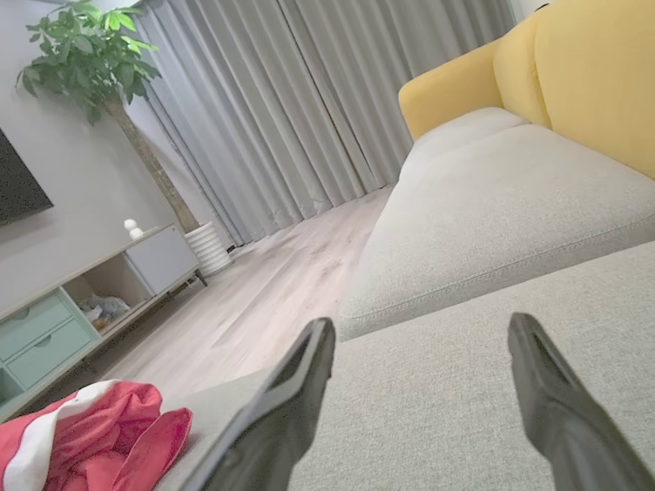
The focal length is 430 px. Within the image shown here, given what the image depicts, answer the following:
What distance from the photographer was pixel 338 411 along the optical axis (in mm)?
349

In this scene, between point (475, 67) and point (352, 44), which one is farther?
point (352, 44)

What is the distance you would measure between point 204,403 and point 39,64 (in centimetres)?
332.4

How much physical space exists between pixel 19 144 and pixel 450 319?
322.3 centimetres

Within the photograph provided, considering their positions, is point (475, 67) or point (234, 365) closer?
point (234, 365)

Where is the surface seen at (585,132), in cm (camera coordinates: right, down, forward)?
(62.7, -28.3, 98.8)

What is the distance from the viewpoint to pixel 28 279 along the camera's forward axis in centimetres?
265.0

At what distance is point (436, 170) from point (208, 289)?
228.0 cm

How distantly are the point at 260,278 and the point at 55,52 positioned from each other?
197.9 cm

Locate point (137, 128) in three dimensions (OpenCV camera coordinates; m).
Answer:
(-1.333, -0.822, 3.504)

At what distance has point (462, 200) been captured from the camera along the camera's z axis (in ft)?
2.66

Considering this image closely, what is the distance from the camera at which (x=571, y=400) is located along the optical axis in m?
0.07

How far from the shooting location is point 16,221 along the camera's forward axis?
272.7 centimetres

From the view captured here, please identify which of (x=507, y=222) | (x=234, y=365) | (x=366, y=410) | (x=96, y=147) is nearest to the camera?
(x=366, y=410)

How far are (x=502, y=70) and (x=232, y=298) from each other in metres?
1.91

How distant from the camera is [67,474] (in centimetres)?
40.0

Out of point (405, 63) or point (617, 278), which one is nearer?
point (617, 278)

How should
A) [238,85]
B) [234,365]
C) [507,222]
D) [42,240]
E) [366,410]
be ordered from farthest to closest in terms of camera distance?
[238,85] → [42,240] → [234,365] → [507,222] → [366,410]

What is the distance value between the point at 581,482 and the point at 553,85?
4.572ft

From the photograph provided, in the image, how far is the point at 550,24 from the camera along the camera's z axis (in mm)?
1132

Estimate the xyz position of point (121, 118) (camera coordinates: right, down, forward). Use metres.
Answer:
(-1.404, -0.865, 3.428)

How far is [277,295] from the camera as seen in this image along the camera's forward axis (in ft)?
7.30

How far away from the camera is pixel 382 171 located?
377.4cm
